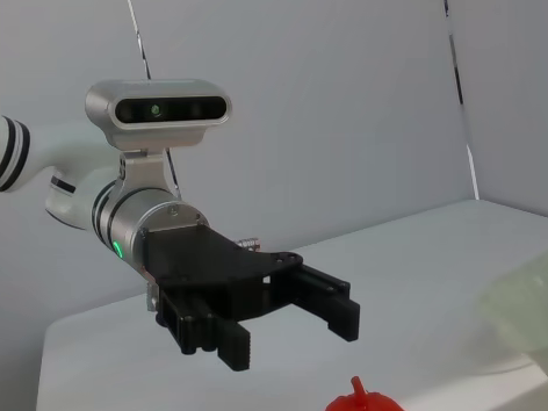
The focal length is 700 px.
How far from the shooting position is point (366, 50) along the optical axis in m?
0.922

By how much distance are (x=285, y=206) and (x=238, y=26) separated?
0.243 metres

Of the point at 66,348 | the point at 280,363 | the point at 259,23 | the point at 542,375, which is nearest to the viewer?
the point at 542,375

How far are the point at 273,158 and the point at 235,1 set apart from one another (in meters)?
0.205

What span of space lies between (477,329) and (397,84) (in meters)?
0.424

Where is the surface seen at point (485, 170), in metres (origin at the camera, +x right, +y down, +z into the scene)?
(0.283, -0.048, 0.954)

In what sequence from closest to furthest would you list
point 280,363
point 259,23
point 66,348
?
point 280,363 < point 66,348 < point 259,23

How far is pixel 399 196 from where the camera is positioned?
97.4cm

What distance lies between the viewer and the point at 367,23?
91.4cm

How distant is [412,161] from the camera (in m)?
0.967

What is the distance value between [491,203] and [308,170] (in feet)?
0.818

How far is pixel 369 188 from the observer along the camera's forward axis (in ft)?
3.157

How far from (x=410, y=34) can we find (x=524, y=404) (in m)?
0.569

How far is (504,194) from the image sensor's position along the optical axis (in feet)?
3.040

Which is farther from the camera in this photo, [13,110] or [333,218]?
[333,218]

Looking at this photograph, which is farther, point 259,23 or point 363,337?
point 259,23

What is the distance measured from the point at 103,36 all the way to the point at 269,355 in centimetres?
44.7

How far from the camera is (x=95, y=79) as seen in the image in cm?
85.4

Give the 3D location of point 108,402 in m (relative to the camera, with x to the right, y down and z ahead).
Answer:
(-0.146, 0.174, 0.623)

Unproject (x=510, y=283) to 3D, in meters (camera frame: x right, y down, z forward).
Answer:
(0.186, 0.062, 0.567)

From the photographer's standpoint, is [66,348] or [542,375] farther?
[66,348]

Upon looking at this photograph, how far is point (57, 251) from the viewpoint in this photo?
2.888ft

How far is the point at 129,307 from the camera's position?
0.858m
